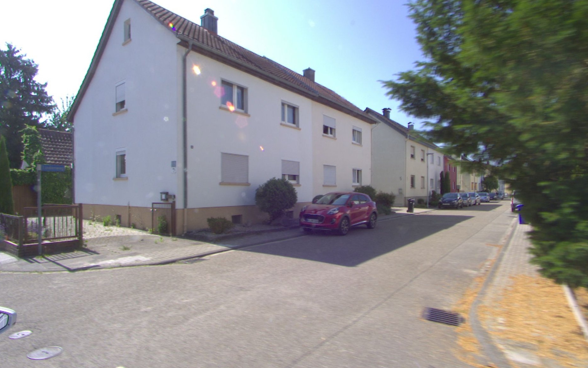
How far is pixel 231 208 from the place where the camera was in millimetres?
12507

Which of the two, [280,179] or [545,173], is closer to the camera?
[545,173]

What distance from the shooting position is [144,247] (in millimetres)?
8757

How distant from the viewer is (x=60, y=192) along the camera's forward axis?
19.7m

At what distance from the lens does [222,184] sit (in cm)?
1201

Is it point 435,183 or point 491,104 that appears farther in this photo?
point 435,183

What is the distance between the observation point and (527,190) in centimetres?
393

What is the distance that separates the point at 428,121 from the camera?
4.22 meters

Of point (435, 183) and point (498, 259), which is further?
point (435, 183)

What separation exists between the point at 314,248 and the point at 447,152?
17.8ft

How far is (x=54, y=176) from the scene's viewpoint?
19.4 m

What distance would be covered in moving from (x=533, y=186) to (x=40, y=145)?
25.3m

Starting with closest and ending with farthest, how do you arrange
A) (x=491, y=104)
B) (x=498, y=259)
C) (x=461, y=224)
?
(x=491, y=104), (x=498, y=259), (x=461, y=224)

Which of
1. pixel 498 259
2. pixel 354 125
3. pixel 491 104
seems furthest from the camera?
pixel 354 125

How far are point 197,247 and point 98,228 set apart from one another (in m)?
6.09

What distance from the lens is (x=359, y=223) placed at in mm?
12337

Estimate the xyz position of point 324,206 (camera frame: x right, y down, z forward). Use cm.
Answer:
(112, 83, 1166)

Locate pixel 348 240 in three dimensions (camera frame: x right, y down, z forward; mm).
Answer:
(1851, 1821, 10495)

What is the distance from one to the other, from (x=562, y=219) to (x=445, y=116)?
5.19 ft

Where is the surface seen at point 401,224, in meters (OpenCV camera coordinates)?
(5.28, 1.92, 15.38)

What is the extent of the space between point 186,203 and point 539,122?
992 cm

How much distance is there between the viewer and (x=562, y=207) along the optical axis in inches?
137

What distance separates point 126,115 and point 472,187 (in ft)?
215
